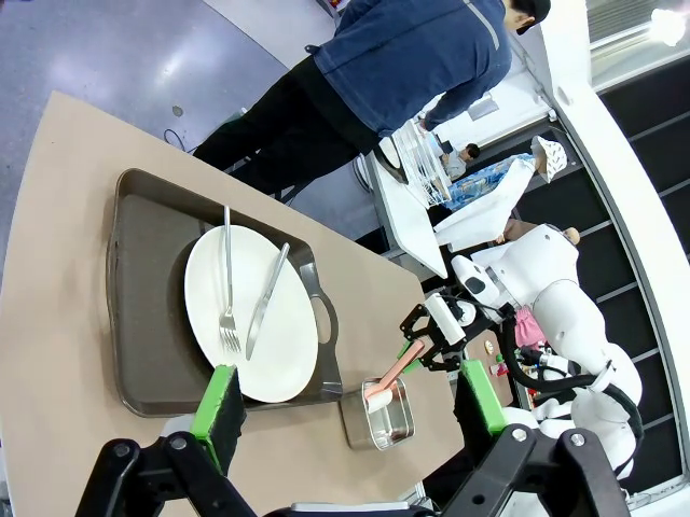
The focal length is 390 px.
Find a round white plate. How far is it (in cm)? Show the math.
Location: (278, 371)
Opposite edges: (209, 231), (292, 396)
Size in the image = sqrt((292 - 209)^2 + (396 - 231)^2) = 185 px
Actual size ≈ 25.1 cm
Depth = focal length * actual size / size in the image = 390 * 25.1 / 185 = 52.9 cm
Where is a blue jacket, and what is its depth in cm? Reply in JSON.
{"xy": [396, 53], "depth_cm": 99.6}
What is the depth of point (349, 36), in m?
1.013
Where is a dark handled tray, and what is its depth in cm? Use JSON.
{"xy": [164, 371], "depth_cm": 38.3}
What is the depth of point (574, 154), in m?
3.873
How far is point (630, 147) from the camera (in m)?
3.333
